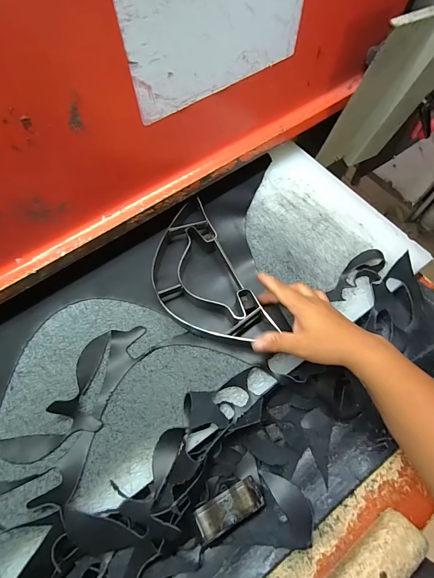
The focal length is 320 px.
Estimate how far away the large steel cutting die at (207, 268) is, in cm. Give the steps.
Edge pixels: (188, 200), (280, 331)
Real size ≈ 23.2 cm
Size in pixels = √((280 - 188)² + (331 - 200)²) = 160 px
Depth = focal length · real size / size in pixels = 320 · 23.2 / 160 = 46.4 cm
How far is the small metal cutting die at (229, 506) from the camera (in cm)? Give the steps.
Edge pixels: (198, 530), (260, 489)
Real size ≈ 8.6 cm
Size in pixels = √((260 - 198)² + (530 - 489)²) = 74 px
Depth = focal length · real size / size in pixels = 320 · 8.6 / 74 = 37.2 cm
